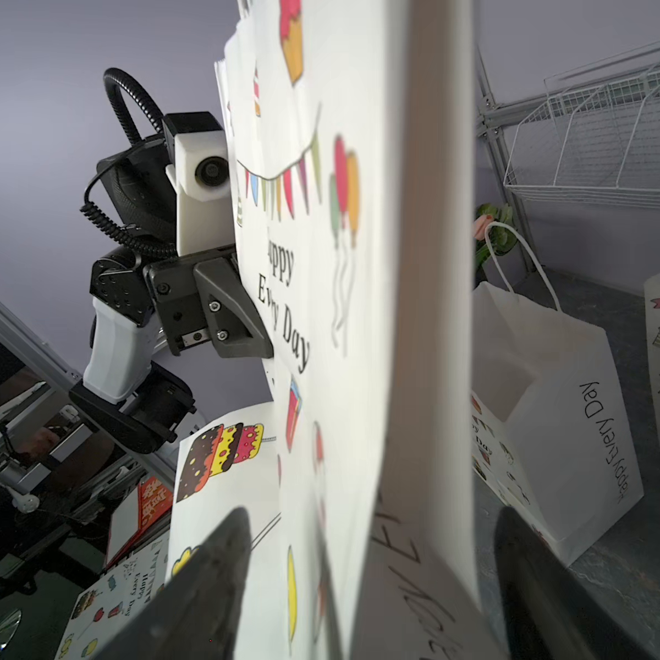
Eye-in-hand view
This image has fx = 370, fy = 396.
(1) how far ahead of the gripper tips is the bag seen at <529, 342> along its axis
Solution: About 35.3cm.
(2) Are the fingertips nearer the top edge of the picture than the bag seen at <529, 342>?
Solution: No.
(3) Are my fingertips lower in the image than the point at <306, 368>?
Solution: Yes.
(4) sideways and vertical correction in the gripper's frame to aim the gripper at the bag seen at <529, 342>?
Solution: 20.2cm to the right, 14.7cm down.
